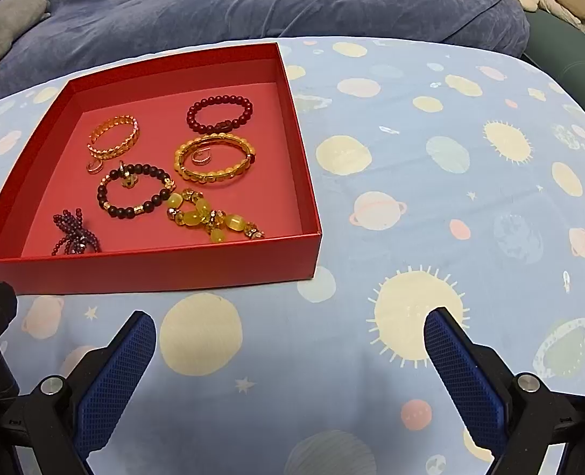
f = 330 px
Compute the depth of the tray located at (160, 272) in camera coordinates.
18.2 cm.
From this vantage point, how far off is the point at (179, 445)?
15.2 cm.
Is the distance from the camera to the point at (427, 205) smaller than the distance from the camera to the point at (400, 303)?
No.
